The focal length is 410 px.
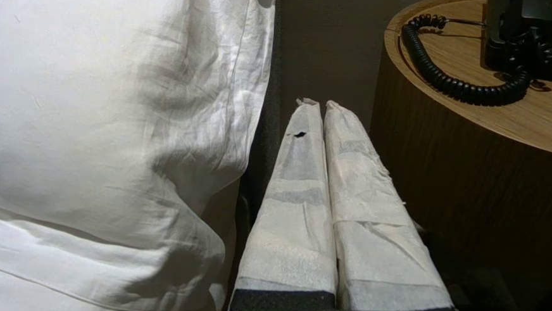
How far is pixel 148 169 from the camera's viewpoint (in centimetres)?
28.2

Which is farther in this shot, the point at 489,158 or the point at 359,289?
the point at 489,158

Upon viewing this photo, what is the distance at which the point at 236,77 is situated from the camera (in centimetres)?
42.9

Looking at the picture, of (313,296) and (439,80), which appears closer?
(313,296)

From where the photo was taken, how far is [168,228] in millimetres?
289

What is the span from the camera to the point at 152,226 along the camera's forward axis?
0.927ft

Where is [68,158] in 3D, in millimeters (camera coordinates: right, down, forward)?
(-136, 2, 272)

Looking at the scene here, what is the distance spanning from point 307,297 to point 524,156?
335 mm

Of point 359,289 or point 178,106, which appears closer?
point 359,289

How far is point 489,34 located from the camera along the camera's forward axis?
0.43m

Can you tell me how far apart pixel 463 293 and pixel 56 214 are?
0.83 m

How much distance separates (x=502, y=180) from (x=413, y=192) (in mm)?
104

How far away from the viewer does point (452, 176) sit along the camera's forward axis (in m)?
0.40

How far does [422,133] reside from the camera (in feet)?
1.34

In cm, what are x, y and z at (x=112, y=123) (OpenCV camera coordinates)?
(-11.1, -2.2, 28.3)

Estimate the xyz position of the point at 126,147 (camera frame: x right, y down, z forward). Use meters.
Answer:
(-0.101, -0.005, 0.280)

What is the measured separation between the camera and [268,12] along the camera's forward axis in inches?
17.74

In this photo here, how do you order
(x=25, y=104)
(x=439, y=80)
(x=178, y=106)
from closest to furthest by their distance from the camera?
1. (x=25, y=104)
2. (x=178, y=106)
3. (x=439, y=80)

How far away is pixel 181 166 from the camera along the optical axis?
0.32 meters

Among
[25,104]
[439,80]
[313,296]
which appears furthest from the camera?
[439,80]

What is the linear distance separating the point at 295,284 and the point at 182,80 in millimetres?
301

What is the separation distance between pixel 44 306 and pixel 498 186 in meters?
0.36

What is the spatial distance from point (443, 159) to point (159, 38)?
28.3cm
